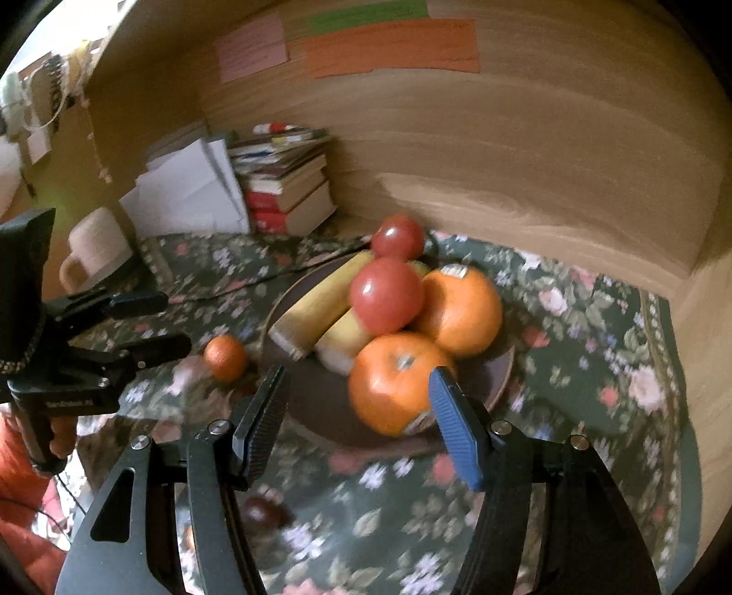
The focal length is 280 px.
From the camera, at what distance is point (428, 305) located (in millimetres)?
177

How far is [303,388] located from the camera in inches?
7.60

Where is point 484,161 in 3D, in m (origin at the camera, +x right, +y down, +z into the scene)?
(0.137, -0.154, 0.257)

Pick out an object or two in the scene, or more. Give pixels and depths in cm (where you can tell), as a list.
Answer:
- small orange (224,357): 19.6 cm
- small dark fruit (266,513): 13.4 cm
- dark plate (316,403): 18.4 cm
- cream mug (96,247)

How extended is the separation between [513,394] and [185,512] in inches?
9.69

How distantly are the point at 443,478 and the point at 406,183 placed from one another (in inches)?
12.34

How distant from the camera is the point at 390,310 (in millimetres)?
160

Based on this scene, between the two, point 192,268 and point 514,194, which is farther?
point 192,268

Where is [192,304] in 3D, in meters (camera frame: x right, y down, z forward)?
(-0.190, 0.000, 0.287)

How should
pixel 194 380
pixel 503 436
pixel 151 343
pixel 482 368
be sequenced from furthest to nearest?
pixel 194 380 > pixel 482 368 > pixel 151 343 > pixel 503 436

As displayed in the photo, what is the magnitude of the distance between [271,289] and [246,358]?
9.5 centimetres

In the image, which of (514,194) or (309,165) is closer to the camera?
(514,194)

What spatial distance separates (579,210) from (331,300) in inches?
11.00

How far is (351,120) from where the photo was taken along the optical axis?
0.297 m

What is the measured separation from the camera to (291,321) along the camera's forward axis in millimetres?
196

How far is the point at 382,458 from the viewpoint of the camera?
0.518 feet

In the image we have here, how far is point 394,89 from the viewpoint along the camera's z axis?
24.5 cm

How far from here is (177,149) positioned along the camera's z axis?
36.3 centimetres
